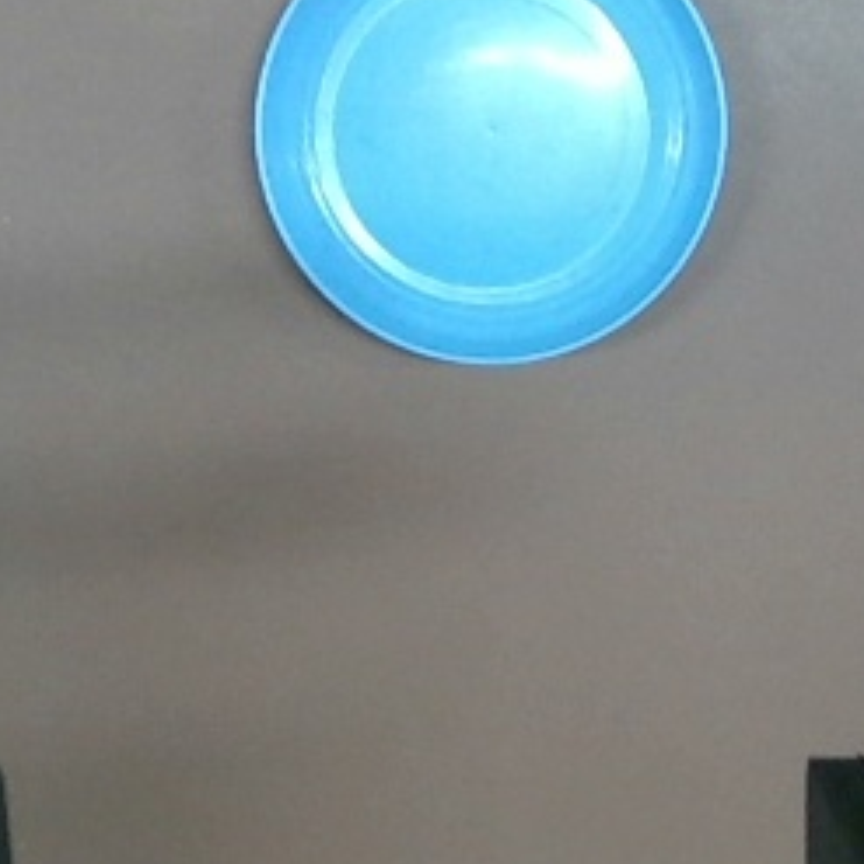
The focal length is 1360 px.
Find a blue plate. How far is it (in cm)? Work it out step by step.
Location: (494, 131)
Edges: (257, 127), (725, 127)
Apparent span = 725 - 257 = 468 px
Physical span ≈ 19.9 cm
Depth = focal length * physical span / apparent span = 1360 * 19.9 / 468 = 57.8 cm
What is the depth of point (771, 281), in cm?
59.7
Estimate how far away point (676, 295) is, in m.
0.599
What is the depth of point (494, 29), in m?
0.579
